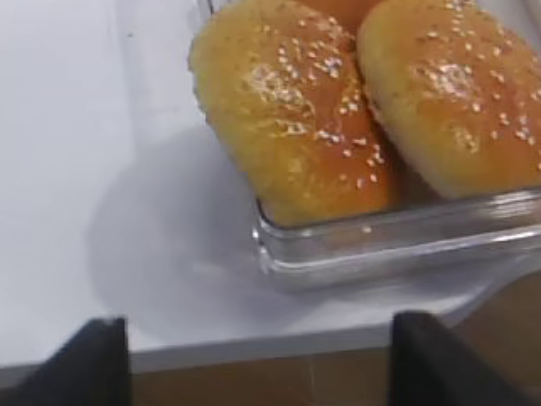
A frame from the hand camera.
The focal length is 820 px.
How much is the distance from point (243, 240) to point (412, 226) (inches)?
roughly 3.1 in
Now find how far point (540, 292) is from point (219, 27). I need it in inches.
roughly 38.6 in
Does point (219, 27) lie beyond 6.4 in of the camera? (Y/N)
Y
checking depth order, point (412, 226) or point (191, 203) nearer the camera?
point (412, 226)
which of point (243, 240) and point (540, 292) does the camera see from farther away
point (540, 292)
Compute the depth of point (31, 184) in camera coordinates. I need it in inches.
roughly 13.1 in
distance from camera to point (189, 110) (inches)?
roughly 14.0 in
